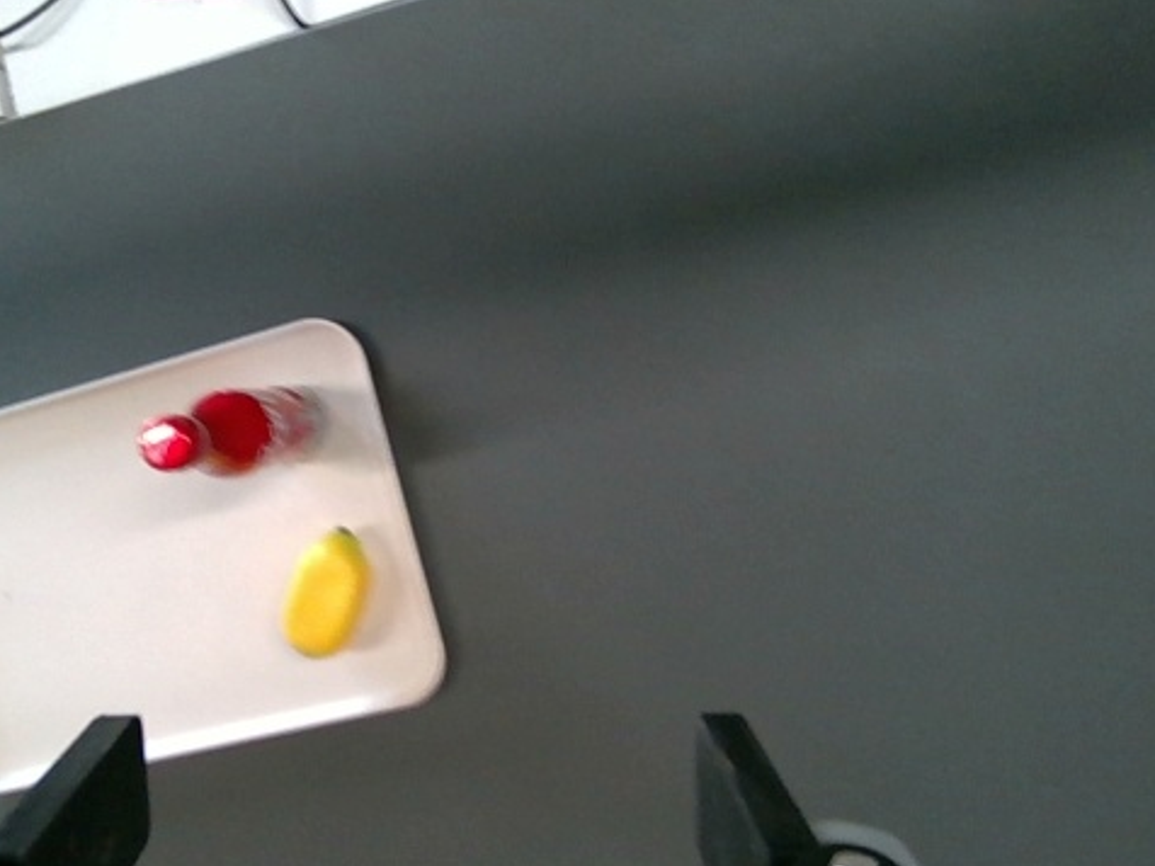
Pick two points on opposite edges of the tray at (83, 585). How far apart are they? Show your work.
Physical size ≈ 26.6 cm
Edge pixels: (110, 376), (208, 747)
Size in the image = √((208 − 110)² + (747 − 376)²) = 384 px
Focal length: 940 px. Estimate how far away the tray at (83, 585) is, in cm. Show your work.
Distance = focal length × physical size / size in the image = 940 × 26.6 / 384 = 65.1 cm
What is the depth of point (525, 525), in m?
0.616
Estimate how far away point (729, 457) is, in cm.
59.8
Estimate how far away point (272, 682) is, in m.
0.639
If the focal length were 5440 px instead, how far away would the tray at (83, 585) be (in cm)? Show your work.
Distance = focal length × physical size / size in the image = 5440 × 26.6 / 384 = 376.8 cm
